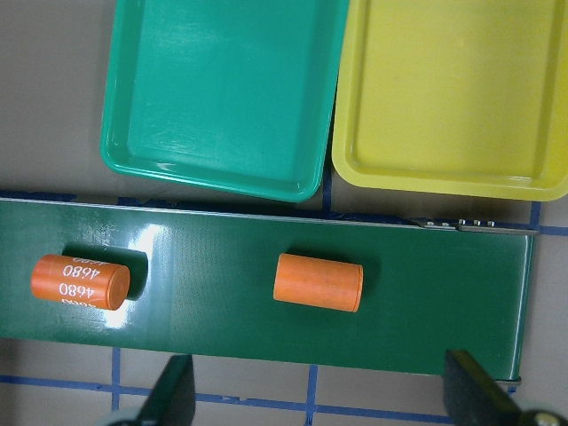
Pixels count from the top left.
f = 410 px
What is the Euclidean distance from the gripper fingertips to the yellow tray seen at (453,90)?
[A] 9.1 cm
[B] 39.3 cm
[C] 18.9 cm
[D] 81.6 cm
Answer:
B
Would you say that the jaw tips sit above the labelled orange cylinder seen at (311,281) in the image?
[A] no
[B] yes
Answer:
A
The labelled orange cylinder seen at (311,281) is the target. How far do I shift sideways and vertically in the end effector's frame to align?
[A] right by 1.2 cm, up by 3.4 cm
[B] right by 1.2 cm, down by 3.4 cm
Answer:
B
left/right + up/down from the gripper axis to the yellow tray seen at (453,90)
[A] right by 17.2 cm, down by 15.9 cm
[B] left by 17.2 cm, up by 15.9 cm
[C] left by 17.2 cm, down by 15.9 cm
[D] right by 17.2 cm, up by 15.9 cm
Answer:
D
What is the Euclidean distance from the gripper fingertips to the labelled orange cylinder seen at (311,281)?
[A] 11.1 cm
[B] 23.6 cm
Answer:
B
